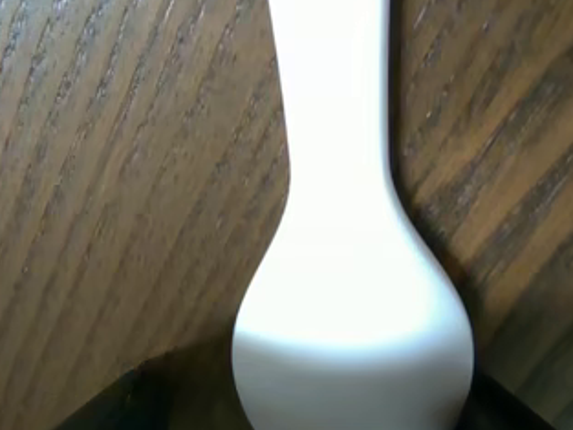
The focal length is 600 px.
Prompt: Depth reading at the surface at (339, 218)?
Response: 3 inches

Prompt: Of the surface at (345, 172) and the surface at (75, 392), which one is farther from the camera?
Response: the surface at (75, 392)

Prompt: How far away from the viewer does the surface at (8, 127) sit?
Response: 3 inches

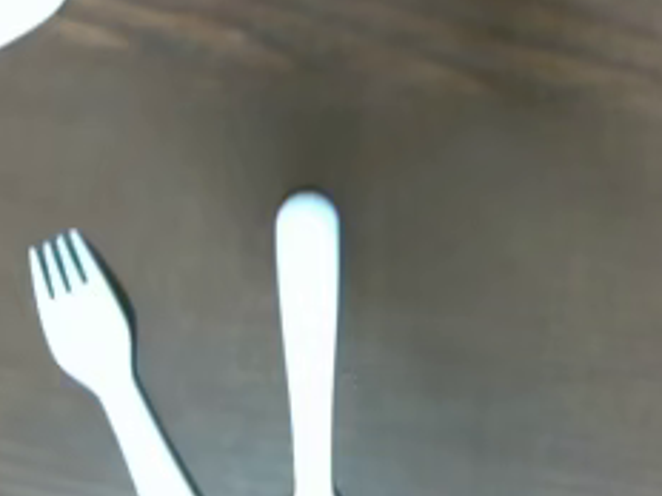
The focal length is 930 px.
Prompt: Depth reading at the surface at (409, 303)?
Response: 13 inches

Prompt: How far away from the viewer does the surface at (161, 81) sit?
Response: 13 inches

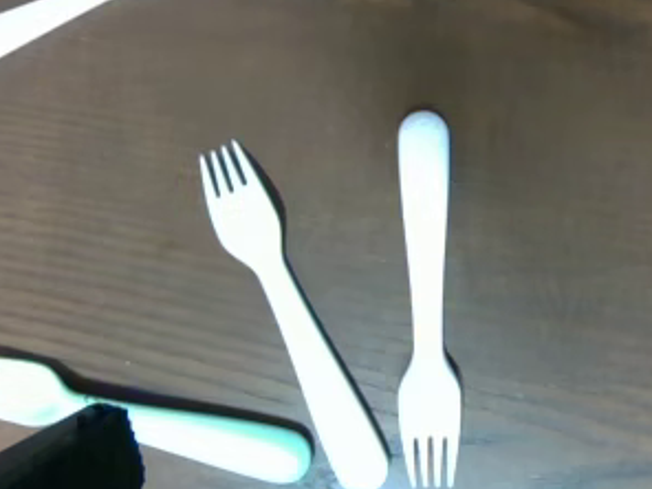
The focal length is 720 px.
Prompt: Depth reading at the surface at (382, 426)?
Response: 12 inches

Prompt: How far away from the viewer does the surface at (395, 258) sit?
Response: 12 inches

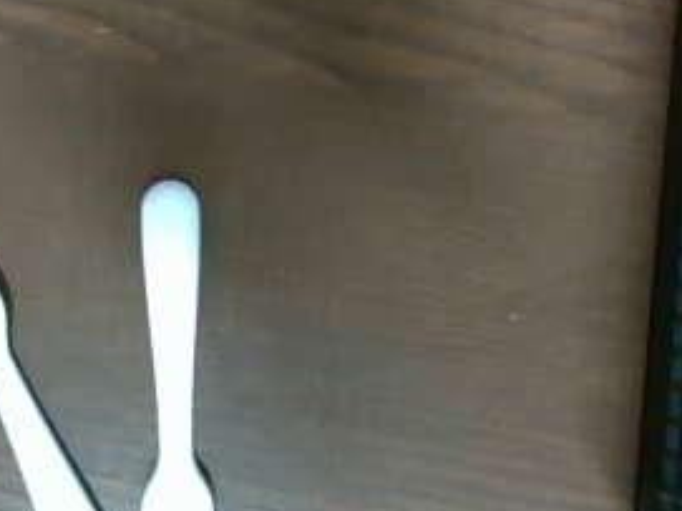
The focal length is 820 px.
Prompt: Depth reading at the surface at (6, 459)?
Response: 11 inches

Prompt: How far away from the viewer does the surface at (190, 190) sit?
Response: 12 inches

